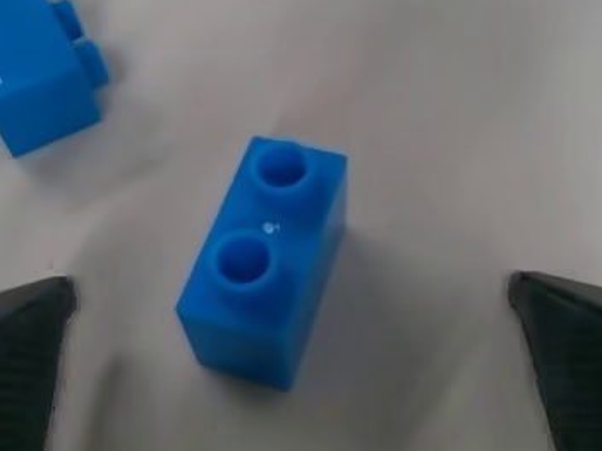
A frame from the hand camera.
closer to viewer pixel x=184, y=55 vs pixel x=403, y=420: pixel x=403, y=420
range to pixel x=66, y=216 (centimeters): 11.9
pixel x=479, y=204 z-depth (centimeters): 11.7
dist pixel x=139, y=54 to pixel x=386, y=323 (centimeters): 7.7
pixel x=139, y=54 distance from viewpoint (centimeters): 14.1
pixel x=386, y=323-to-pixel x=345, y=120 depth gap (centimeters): 2.2
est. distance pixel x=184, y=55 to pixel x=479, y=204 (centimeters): 6.7
